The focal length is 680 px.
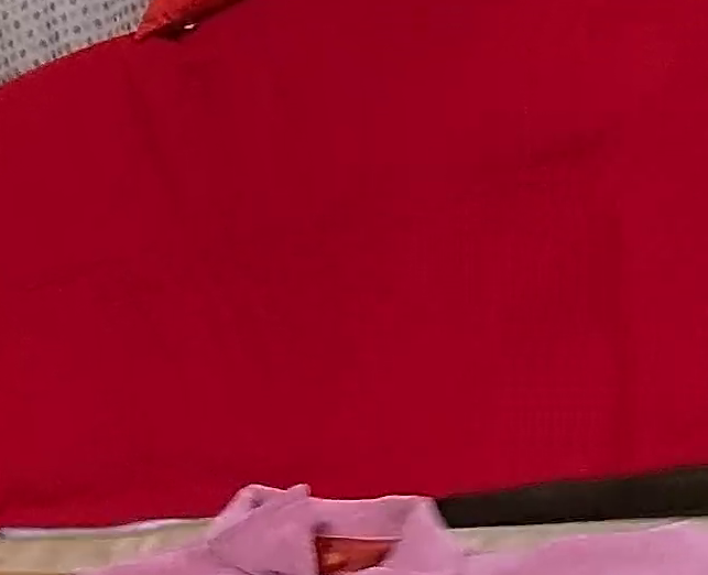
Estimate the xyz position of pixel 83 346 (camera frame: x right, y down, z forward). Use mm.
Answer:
(-261, 41, 625)

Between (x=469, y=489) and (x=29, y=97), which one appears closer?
(x=469, y=489)

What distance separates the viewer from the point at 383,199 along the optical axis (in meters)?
0.577

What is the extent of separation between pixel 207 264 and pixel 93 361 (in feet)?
0.468

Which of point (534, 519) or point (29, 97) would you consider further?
point (29, 97)

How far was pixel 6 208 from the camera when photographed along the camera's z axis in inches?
27.04

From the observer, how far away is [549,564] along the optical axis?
33.9 cm

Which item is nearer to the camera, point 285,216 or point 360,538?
point 360,538

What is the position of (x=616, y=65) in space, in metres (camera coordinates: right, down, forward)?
(0.212, -0.206, 0.551)

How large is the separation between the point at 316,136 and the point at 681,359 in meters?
0.360

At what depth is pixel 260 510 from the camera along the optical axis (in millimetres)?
453

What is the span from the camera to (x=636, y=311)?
49.6 cm

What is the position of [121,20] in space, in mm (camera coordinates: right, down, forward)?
(-362, -425, 956)

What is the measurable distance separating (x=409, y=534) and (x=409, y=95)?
36.9 centimetres

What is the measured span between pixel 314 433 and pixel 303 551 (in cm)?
13.7

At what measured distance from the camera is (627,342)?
0.491 m

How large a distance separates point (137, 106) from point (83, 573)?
1.449 feet

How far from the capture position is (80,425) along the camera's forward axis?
0.606 metres

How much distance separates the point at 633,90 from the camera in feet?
1.782

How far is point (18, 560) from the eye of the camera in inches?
20.98

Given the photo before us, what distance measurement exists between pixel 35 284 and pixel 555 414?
0.519 meters
